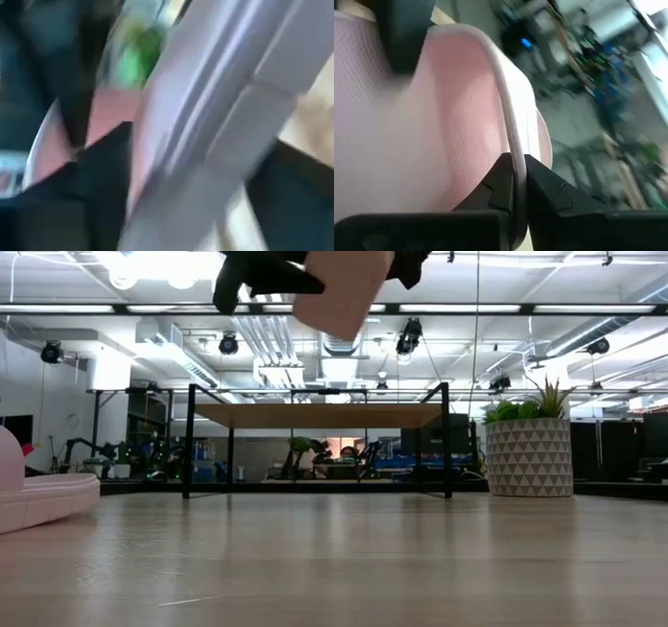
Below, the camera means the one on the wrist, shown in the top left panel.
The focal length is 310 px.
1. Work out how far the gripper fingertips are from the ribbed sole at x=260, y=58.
About 4.6 cm from the ribbed sole at x=260, y=58.
